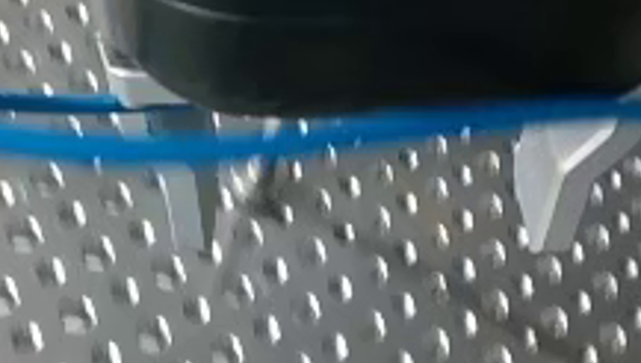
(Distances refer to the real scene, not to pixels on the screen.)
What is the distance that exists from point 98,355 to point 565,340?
0.463 ft

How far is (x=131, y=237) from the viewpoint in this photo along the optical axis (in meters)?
0.255

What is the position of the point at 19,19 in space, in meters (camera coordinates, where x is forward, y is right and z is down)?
(0.289, -0.098, -0.053)

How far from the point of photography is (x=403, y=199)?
29.1 centimetres

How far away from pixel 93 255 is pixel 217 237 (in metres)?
0.036

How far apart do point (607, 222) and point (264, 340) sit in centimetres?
13.9

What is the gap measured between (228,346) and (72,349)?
0.135ft

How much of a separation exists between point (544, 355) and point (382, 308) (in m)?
0.052

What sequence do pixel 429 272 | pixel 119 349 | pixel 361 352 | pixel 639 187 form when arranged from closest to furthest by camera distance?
1. pixel 119 349
2. pixel 361 352
3. pixel 429 272
4. pixel 639 187

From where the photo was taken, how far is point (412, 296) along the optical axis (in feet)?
0.885

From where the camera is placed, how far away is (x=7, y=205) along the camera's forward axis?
9.64 inches

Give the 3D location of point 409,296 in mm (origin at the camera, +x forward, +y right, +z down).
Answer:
(267, 26, 34)

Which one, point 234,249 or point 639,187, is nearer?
point 234,249

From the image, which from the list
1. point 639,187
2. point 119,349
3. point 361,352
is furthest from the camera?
point 639,187

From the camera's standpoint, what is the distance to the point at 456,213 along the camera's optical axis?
0.295 meters

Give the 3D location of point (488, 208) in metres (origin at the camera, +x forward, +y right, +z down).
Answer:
(0.305, 0.057, 0.009)

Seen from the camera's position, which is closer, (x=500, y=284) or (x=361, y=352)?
(x=361, y=352)

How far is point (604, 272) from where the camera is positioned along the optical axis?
300mm

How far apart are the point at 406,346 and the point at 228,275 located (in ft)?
0.179

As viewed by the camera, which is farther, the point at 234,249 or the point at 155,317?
the point at 234,249

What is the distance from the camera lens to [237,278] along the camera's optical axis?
25.5 cm

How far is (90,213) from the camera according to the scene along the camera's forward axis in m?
0.251

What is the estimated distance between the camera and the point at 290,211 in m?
0.275
